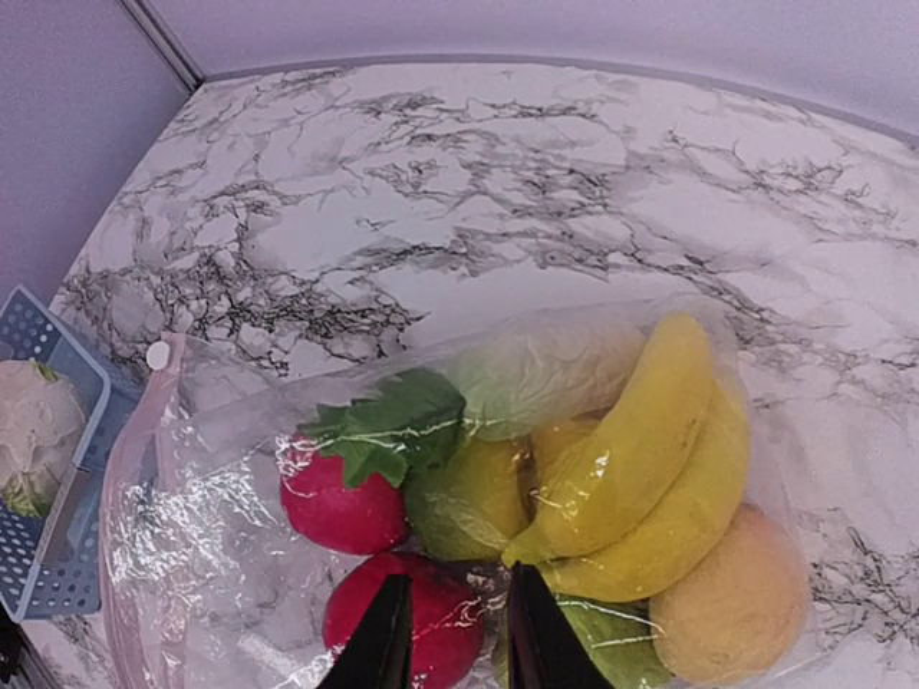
Input: Is the orange fruit at column 731, row 603 lost if only the left half of the frame is kept?
Options: no | yes
Output: yes
Input: Which of the green pear at column 467, row 501 or the orange fruit at column 731, row 603 would come nearer the other if slid leftward in the camera's view?
Options: the green pear | the orange fruit
Output: the orange fruit
